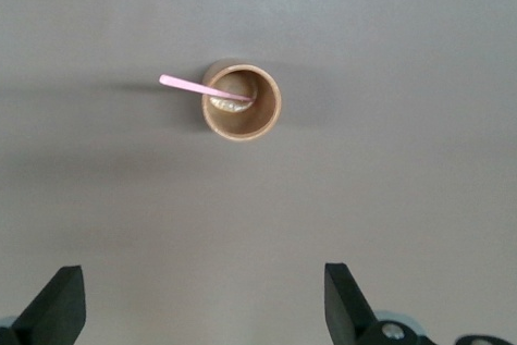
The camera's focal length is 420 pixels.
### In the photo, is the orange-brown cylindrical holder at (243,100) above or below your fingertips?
above

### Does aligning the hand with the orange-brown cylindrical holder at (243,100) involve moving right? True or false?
true

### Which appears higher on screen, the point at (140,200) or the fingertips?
the point at (140,200)

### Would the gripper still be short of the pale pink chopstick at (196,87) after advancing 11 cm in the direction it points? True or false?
true

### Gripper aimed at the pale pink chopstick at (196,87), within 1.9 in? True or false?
false

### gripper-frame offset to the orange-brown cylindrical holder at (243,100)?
right: 2.8 cm; up: 4.0 cm; forward: 37.1 cm

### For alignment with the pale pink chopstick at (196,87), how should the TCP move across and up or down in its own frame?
left: 2.1 cm; up: 6.2 cm

